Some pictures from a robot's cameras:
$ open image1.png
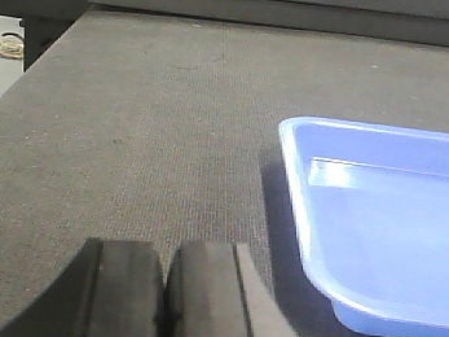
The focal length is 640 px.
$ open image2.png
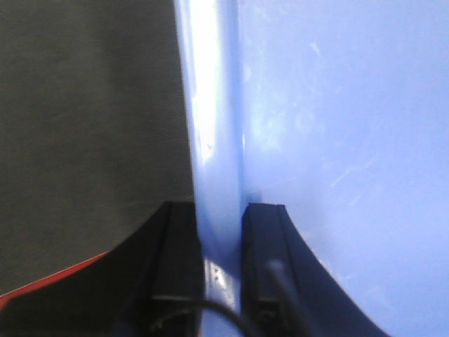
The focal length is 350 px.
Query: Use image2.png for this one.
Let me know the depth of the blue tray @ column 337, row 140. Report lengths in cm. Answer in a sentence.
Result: The camera is 13.9 centimetres from the blue tray @ column 337, row 140.
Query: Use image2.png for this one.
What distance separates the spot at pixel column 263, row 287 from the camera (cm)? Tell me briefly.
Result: Somewhere near 7.4 centimetres.
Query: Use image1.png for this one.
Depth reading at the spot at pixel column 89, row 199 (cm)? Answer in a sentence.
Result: That's 44.5 centimetres.
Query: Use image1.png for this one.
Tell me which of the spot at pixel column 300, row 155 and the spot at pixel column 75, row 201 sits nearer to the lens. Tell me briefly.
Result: Closer: the spot at pixel column 75, row 201
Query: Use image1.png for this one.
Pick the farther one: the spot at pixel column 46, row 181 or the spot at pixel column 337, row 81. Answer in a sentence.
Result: The spot at pixel column 337, row 81 is more distant.
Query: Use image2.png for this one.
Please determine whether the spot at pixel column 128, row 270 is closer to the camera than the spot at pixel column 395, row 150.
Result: yes
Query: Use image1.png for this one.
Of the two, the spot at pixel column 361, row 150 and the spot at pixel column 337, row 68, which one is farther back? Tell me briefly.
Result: Looks like the spot at pixel column 337, row 68.
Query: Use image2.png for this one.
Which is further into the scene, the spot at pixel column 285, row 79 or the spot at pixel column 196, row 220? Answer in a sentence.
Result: The spot at pixel column 285, row 79 is farther.
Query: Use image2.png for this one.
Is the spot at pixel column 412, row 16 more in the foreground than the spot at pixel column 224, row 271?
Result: no
